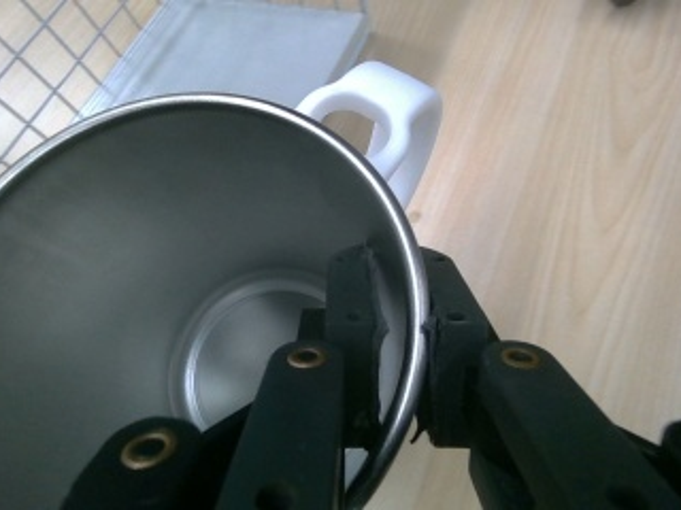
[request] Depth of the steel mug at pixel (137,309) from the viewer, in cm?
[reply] 15.4 centimetres
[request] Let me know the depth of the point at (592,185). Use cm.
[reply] 21.0 centimetres
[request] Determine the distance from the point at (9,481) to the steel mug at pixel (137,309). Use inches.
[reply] 2.5 inches
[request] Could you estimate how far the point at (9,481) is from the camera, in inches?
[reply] 3.9 inches
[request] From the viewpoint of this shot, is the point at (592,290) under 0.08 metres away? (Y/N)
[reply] N
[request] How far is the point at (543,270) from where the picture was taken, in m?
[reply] 0.198 metres
